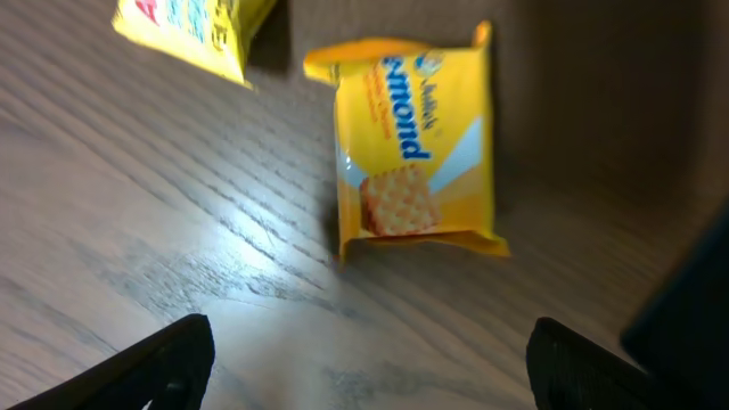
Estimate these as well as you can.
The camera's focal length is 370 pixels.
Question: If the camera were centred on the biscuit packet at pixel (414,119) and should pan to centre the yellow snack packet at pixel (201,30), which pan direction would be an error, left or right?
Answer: right

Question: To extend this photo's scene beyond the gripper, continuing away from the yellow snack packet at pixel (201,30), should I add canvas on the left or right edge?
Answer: right

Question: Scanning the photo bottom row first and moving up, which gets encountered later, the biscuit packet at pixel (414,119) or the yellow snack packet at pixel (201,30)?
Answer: the yellow snack packet

